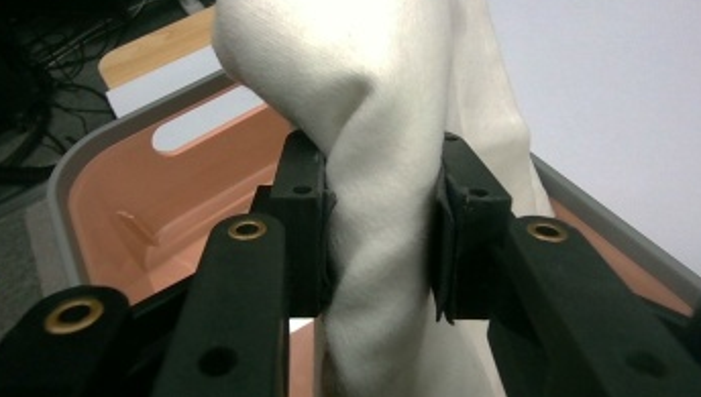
Locate the bin with one point. Answer "missing" if you can't see it.
Answer: 141,202
distance from camera to the point at 115,233?
Answer: 25.8 centimeters.
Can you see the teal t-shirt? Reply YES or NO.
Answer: NO.
What's the camera's distance to the point at 27,17?
Answer: 170.2 centimeters.
